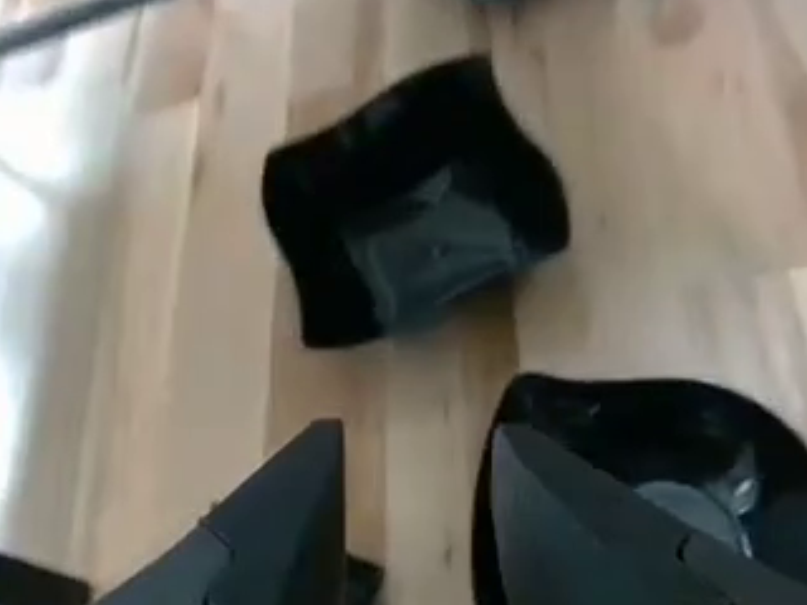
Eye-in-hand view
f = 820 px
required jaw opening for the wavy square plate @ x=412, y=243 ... 8.7cm.
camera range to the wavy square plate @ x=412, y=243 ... 29.2cm.
